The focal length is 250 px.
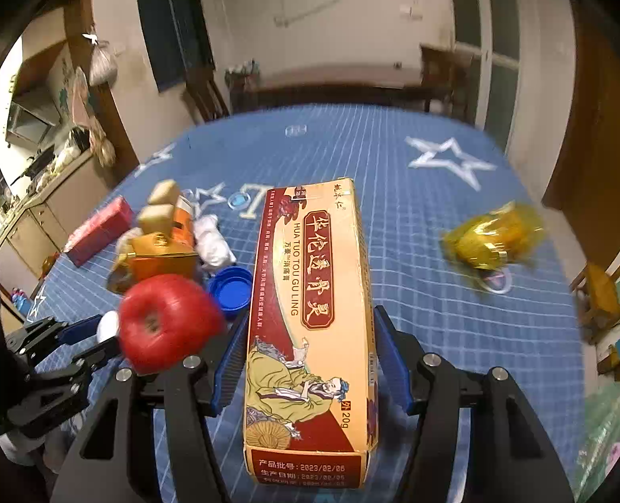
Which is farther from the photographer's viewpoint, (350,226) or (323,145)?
(323,145)

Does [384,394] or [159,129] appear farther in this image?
[159,129]

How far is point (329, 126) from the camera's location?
1.341 ft

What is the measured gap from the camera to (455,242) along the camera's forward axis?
0.593ft

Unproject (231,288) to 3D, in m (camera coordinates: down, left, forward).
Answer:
(0.030, 0.063, 0.189)

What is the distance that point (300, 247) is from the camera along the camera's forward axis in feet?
0.386

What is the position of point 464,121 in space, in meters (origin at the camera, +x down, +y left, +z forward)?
(-0.977, -1.142, 1.360)

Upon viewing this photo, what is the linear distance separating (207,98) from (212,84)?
0.484 ft

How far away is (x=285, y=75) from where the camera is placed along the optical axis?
111.6cm

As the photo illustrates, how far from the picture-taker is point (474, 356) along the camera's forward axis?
129 mm

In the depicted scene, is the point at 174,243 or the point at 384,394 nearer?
the point at 384,394

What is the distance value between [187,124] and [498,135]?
2.603 meters

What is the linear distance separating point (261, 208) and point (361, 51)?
1949 millimetres

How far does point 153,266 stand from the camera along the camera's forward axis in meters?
0.150

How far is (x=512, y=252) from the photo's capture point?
0.538ft

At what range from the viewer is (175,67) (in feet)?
3.998

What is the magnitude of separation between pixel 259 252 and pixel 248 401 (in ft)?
0.232

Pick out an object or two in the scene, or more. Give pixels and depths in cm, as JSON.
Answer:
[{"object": "long medicine box", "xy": [311, 330], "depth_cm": 9.5}]
